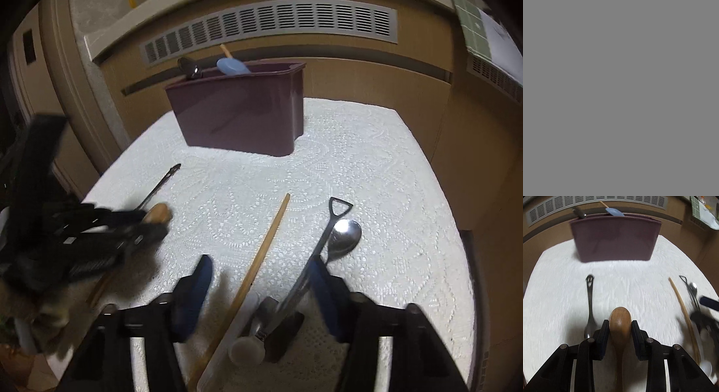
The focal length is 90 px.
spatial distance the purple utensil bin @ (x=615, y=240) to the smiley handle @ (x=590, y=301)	12.6 cm
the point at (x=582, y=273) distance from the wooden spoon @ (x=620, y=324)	13.5 cm
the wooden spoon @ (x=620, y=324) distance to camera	10.7 cm
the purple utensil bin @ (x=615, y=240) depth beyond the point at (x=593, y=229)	2.6 cm
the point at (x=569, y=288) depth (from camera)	15.6 cm
